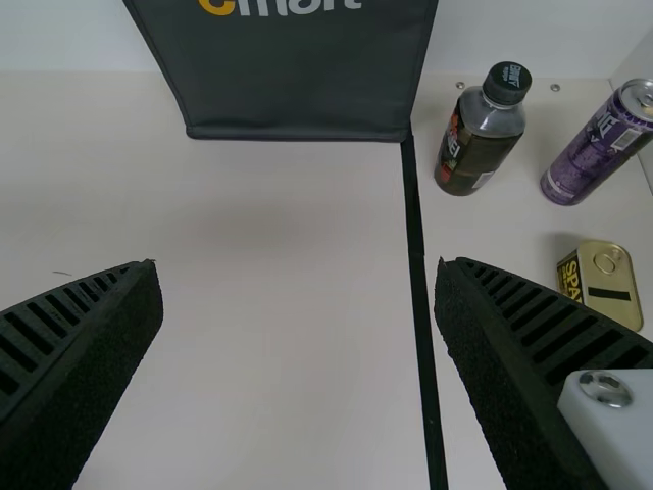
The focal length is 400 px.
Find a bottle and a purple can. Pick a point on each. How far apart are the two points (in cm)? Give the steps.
Bottle: pixel (488, 117), depth ≈ 39.6 cm
Purple can: pixel (617, 132), depth ≈ 39.1 cm
Difference in the image plane ≈ 12.8 cm
Depth difference = 39.6 - 39.1 = 0.5 cm
Straight-line distance = √(difference in the image plane² + depth difference²) = √(12.8² + 0.5²) = 12.8 cm
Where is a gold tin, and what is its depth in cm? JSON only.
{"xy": [595, 275], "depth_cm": 41.5}
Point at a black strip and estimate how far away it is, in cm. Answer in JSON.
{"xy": [436, 463], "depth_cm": 38.3}
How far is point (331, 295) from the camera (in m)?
0.454
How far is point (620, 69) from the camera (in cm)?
59.0
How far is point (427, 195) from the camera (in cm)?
51.3
